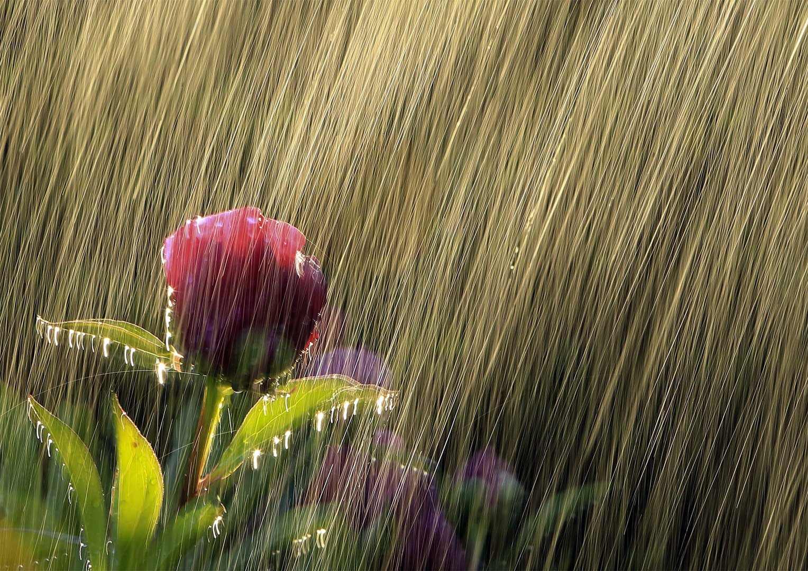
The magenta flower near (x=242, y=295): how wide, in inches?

about 2 in

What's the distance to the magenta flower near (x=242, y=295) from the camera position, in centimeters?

about 32 cm

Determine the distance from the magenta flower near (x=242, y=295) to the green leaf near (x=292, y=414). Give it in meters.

about 0.04 m

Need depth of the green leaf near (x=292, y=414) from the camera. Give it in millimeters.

about 328 mm

